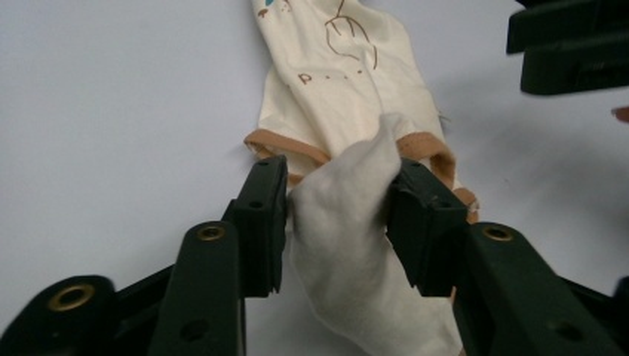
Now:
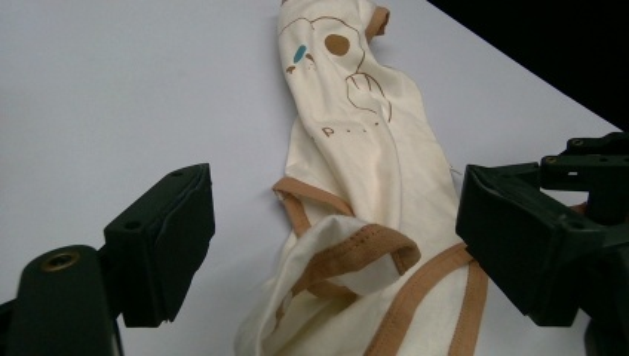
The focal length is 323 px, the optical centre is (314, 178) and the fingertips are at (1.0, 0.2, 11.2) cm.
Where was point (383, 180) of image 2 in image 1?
[366, 128]
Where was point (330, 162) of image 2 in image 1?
[307, 111]
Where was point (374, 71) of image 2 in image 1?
[357, 14]
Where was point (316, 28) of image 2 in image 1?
out of view
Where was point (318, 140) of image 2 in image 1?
[294, 87]
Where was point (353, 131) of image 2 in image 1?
[334, 77]
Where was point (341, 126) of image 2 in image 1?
[320, 73]
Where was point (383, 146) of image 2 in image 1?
[367, 93]
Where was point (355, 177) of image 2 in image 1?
[335, 126]
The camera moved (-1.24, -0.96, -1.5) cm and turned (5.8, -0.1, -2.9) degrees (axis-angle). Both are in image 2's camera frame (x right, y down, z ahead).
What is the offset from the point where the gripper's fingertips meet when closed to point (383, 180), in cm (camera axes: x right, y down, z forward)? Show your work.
Match in image 1: (366, 128)
Lens distortion: small
With the camera's turn undone = (366, 128) rotated by (-5.8, 0.1, 2.9) degrees = (368, 164)
Disparity in y = 164 - 180 = -16 px
Pixels from centre = 164 - 178 = -14 px
Depth = (focal length * move down - pixels from centre * move ahead) / disparity = (323 * (-0.96) - (-14) * (-1.5)) / (-16) = (-310.08 - 21) / (-16) = -331.08 / (-16) = 20.7 cm
Right of the camera = (x - centre x) * depth / focal length = (383 - 314) * 20.7 / 323 = 4.4 cm
Down from the camera = (y - centre y) * depth / focal length = (180 - 178) * 20.7 / 323 = 0.1 cm
From the fingertips = (right, down, depth) - fingertips = (4.4, 0.1, 20.7) - (1.0, 0.2, 11.2) = (3.4, -0.1, 9.5) cm
Between the fingers? no
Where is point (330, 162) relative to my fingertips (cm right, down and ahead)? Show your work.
Match in image 1: (307, 111)
Lens distortion: small
With the camera's turn undone = (307, 111) rotated by (-5.8, 0.1, 2.9) degrees = (310, 144)
Disparity in x = 310 - 330 = -20 px
Pixels from centre = 310 - 314 = -4 px
Depth = (focal length * move right - pixels from centre * move ahead) / disparity = (323 * (-1.24) - (-4) * (-1.5)) / (-20) = (-400.52 - 6) / (-20) = -406.52 / (-20) = 20.3 cm
Right of the camera = (x - centre x) * depth / focal length = (330 - 314) * 20.3 / 323 = 1.0 cm
Down from the camera = (y - centre y) * depth / focal length = (162 - 178) * 20.3 / 323 = -1.0 cm
From the fingertips = (right, down, depth) - fingertips = (1.0, -1.0, 20.3) - (1.0, 0.2, 11.2) = (0.0, -1.2, 9.1) cm
Between the fingers? no
